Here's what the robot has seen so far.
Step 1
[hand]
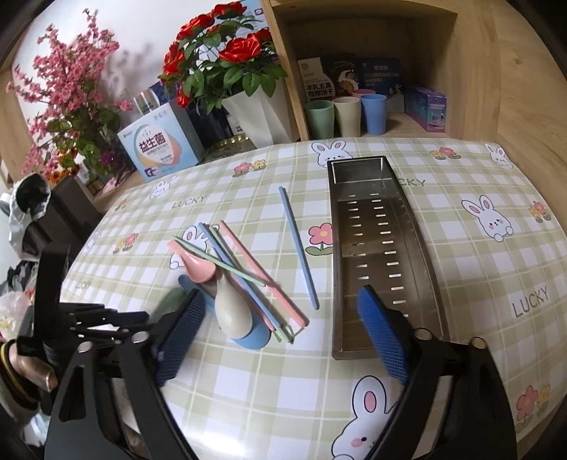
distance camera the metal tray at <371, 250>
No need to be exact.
0.24 m

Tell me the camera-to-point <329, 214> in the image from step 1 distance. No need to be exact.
0.30 m

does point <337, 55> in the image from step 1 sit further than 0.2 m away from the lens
yes

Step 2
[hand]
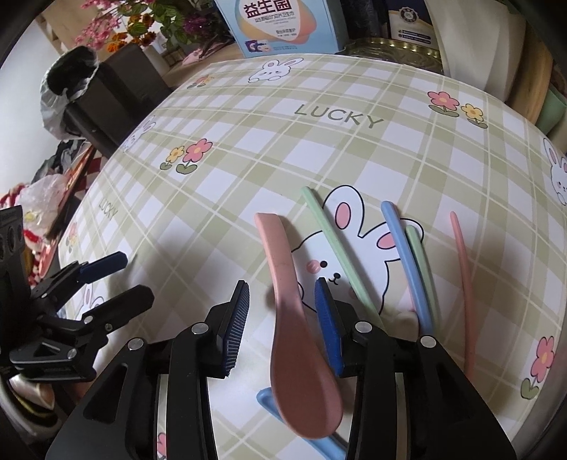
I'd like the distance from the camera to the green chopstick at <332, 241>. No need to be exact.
0.14 m

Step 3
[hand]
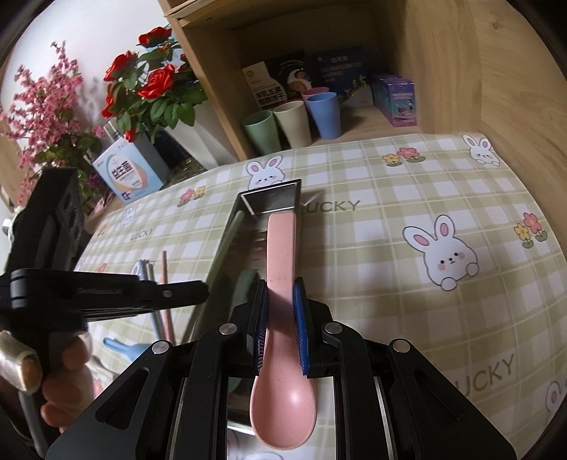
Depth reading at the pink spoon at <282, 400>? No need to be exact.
0.09 m

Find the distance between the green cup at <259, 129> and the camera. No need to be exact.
0.42 m

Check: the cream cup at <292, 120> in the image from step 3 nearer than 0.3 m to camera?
no

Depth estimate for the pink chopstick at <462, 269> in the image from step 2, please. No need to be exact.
0.10 m

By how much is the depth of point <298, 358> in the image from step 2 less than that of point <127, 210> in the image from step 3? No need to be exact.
0.50 m

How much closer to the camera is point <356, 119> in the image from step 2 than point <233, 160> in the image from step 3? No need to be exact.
0.32 m

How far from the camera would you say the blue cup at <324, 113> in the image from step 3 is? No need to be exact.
0.42 m

